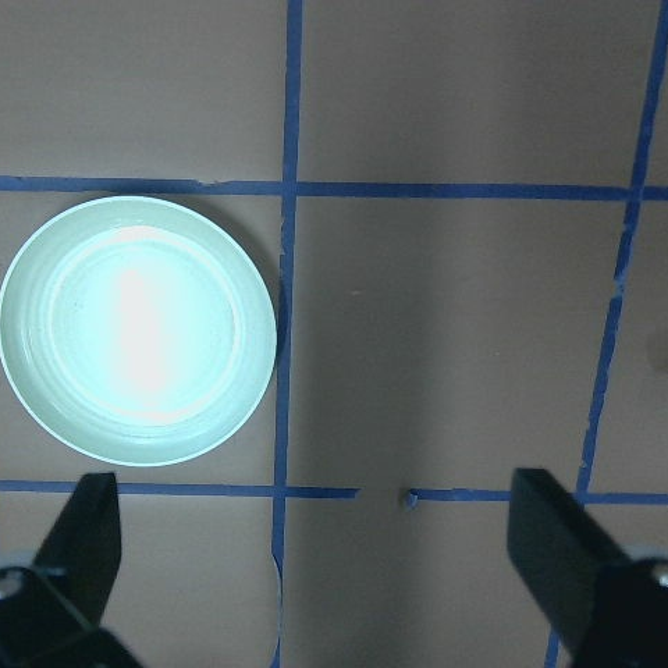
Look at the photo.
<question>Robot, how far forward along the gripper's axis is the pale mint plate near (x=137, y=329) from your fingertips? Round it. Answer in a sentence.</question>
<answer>The pale mint plate is 0.31 meters ahead.</answer>
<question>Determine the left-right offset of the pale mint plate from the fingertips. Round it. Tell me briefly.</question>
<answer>Just about 0.11 meters to the left.</answer>
